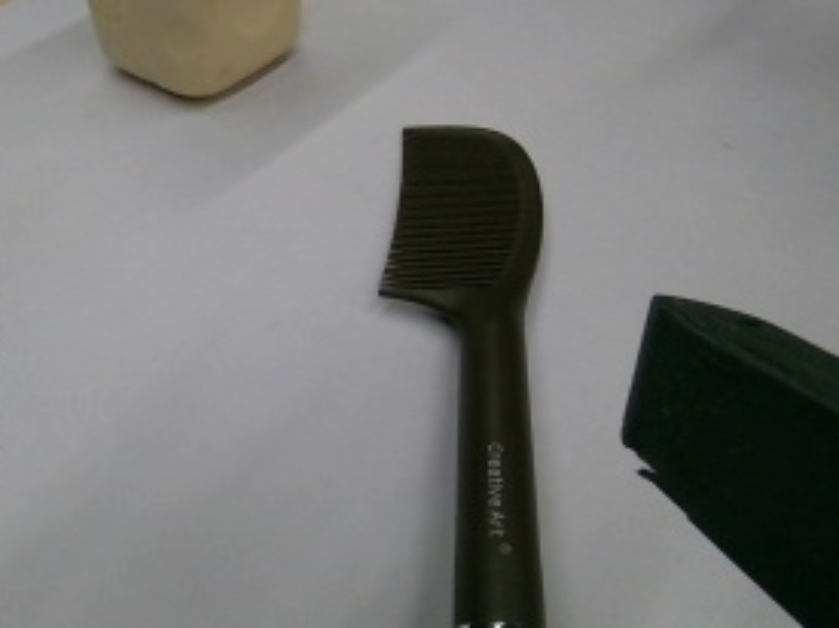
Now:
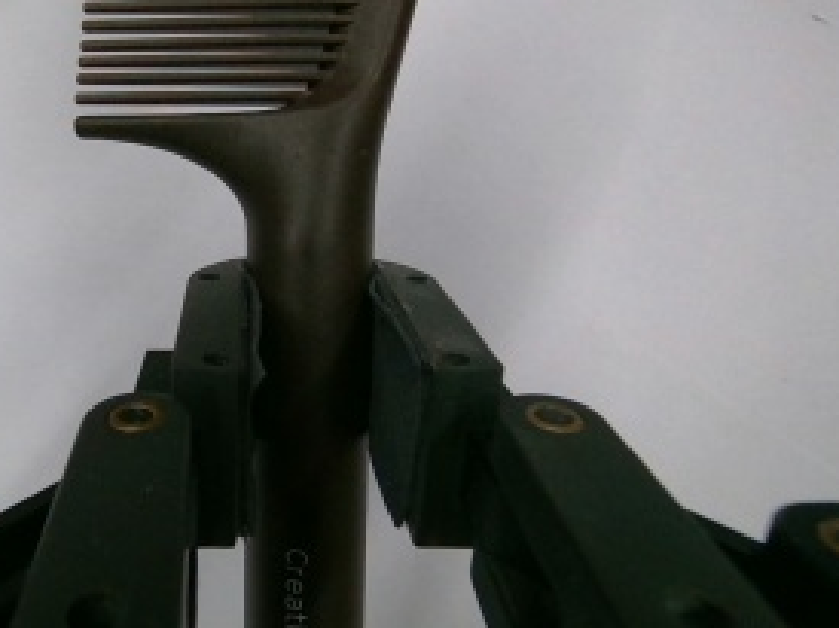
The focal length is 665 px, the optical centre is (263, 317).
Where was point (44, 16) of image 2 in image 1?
[160, 133]
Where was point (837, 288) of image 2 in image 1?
[778, 298]
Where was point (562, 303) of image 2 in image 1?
[555, 302]
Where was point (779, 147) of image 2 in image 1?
[713, 214]
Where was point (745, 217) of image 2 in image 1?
[695, 254]
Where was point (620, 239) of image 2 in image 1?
[597, 264]
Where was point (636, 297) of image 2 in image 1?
[614, 300]
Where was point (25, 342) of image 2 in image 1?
[123, 317]
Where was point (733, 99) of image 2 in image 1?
[672, 186]
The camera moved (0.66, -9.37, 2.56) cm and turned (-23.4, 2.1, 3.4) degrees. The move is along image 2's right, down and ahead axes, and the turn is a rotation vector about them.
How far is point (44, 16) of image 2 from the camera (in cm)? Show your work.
In image 1: (160, 133)
Lens distortion: small
Without the rotation = (160, 133) rotated by (23.4, -2.1, -3.4) degrees = (84, -212)
Disparity in y = -212 - 16 = -228 px
Pixels from centre = -212 - 317 = -529 px
Depth = (focal length × move down - pixels from centre × move ahead) / disparity = (665 × (-9.37) - (-529) × 2.56) / (-228) = (-6231.05 - (-1354.24)) / (-228) = -4876.81 / (-228) = 21.4 cm
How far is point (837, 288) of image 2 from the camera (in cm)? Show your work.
In image 1: (778, 298)
Lens distortion: small
Without the rotation = (778, 298) rotated by (23.4, -2.1, -3.4) degrees = (784, -23)
Disparity in y = -23 - 288 = -311 px
Pixels from centre = -23 - 317 = -340 px
Depth = (focal length × move down - pixels from centre × move ahead) / disparity = (665 × (-9.37) - (-340) × 2.56) / (-311) = (-6231.05 - (-870.4)) / (-311) = -5360.65 / (-311) = 17.2 cm
